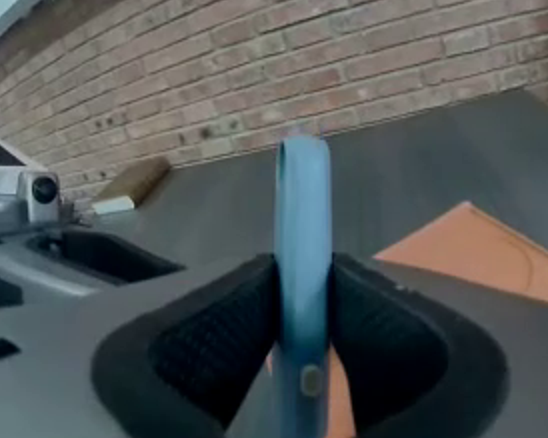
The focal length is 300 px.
Need depth of the spot at pixel [223, 291] from the camera. I need it in inches. 3.5 in
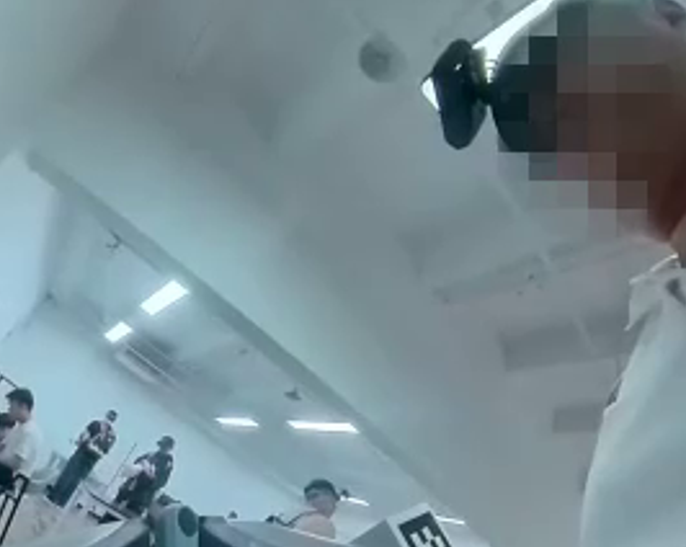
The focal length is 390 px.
Need depth of the spot at pixel [385, 365] from the camera. I need it in inches. 108.3 in
